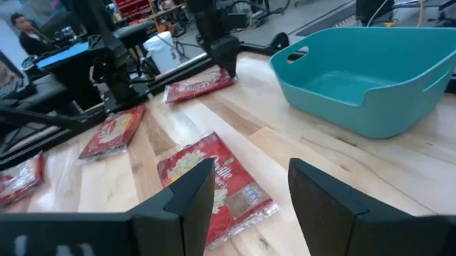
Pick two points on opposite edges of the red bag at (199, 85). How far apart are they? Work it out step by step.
True span ~ 16.5 cm
Opposite edges: (164, 96), (229, 76)
Span in pixels = sqrt((229 - 164)**2 + (96 - 76)**2) = 68 px
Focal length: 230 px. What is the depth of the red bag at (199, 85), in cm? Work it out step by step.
Distance from the camera = focal length * true span / span in pixels = 230 * 16.5 / 68 = 55.8 cm
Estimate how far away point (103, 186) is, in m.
0.36
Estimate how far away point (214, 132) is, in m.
0.36
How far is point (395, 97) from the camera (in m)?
0.22
